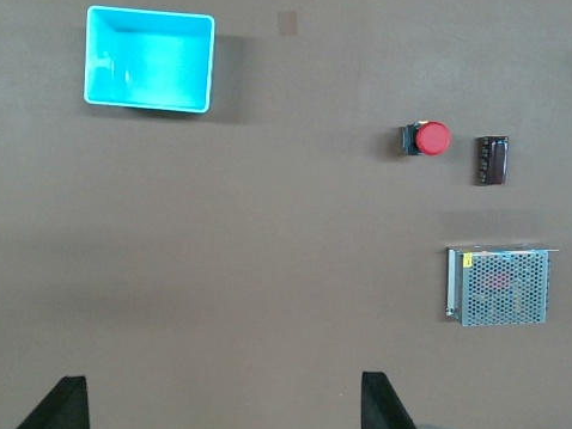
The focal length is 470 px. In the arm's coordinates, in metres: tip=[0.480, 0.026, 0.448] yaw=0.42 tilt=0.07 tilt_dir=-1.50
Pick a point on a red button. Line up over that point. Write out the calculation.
Red button: at (432, 139)
Going straight down, the gripper lands at: (256, 205)
Offset right in the image ≈ 0.204 m
Offset up in the image ≈ 0.084 m
Image right, in the arm's axes = (cos(yaw), sin(yaw)) = (cos(0.42), sin(0.42)) = (0.913, 0.408)
Image up, in the arm's axes = (-sin(yaw), cos(yaw)) = (-0.408, 0.913)
Move = offset right × image right + offset up × image up = 0.204 × (0.913, 0.408) + 0.084 × (-0.408, 0.913) = (0.152, 0.160) m
Target = tip + move = (0.480, 0.026) + (0.152, 0.160) = (0.632, 0.186) m
Length of the move = √(0.152² + 0.160²) = 0.221 m
Already lined up (within 0.02 m)? 0.221 ≥ 0.02, so no
